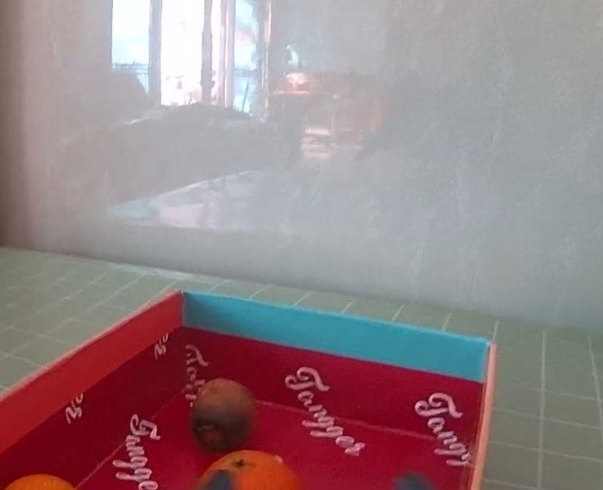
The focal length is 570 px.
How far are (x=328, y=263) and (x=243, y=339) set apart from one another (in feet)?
0.73

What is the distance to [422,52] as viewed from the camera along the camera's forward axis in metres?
0.44

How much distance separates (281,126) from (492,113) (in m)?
0.18

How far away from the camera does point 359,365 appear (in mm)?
275

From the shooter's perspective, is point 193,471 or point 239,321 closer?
point 193,471

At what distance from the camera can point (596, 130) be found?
0.40m

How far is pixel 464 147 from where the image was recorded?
17.43 inches

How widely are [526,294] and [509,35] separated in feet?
0.68

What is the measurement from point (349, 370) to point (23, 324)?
0.850 feet

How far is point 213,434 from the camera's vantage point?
245 mm

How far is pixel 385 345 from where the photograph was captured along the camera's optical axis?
0.27 m

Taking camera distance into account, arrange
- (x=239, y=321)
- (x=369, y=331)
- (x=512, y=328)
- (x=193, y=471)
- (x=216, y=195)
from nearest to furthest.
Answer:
(x=193, y=471), (x=369, y=331), (x=239, y=321), (x=512, y=328), (x=216, y=195)

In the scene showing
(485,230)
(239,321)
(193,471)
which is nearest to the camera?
(193,471)

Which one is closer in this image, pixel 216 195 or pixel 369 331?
pixel 369 331

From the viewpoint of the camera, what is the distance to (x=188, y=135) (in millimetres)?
540

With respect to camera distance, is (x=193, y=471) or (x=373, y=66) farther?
(x=373, y=66)

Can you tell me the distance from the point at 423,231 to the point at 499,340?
4.74 inches

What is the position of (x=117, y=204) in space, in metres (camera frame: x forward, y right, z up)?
(0.591, -0.194, 0.047)

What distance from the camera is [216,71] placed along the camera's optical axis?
514 millimetres

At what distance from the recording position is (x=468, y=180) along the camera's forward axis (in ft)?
1.47

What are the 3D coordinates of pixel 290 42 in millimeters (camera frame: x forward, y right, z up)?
(481, -10, 178)

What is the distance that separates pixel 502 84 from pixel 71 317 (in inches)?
14.65

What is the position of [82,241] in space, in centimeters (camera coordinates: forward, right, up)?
(62.2, -24.7, 1.0)
